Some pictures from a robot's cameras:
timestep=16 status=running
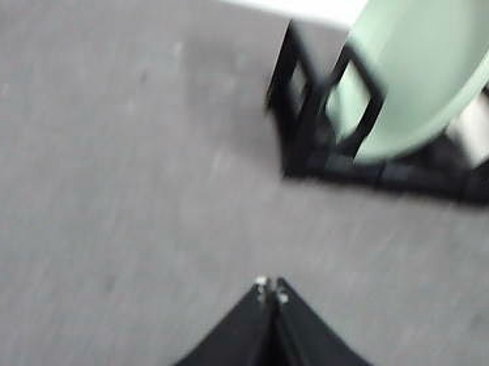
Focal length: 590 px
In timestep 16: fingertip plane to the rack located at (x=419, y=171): 0.317 metres
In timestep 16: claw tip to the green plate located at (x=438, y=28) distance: 0.392 metres
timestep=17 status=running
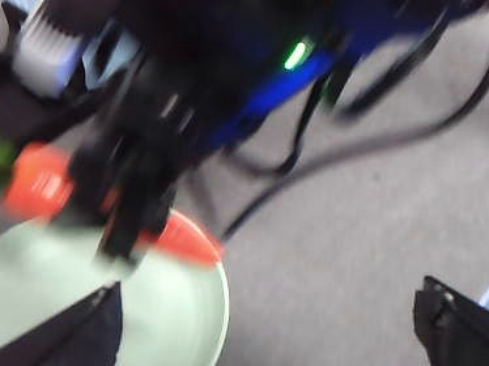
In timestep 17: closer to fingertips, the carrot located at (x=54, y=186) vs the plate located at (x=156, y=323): the carrot
